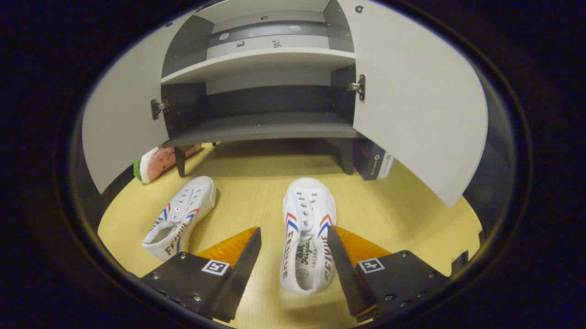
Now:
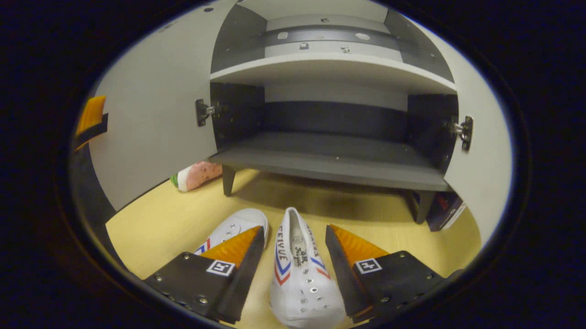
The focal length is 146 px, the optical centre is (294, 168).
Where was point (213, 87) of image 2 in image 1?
[163, 89]
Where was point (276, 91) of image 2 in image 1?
[216, 84]
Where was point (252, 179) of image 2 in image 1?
[201, 162]
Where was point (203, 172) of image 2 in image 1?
[159, 162]
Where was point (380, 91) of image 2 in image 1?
[305, 71]
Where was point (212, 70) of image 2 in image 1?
[163, 75]
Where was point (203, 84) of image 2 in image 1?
[155, 87]
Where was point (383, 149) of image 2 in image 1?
[306, 116]
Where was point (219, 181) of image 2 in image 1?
[175, 168]
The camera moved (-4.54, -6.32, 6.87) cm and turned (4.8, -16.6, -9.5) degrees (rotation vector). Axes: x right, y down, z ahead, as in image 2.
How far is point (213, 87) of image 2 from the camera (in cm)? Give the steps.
Match in image 1: (163, 89)
Lens distortion: too large to triangulate
Depth ~ 23.3 cm
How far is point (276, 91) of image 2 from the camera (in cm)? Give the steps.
Match in image 1: (216, 84)
Lens distortion: too large to triangulate
Depth ~ 43.0 cm
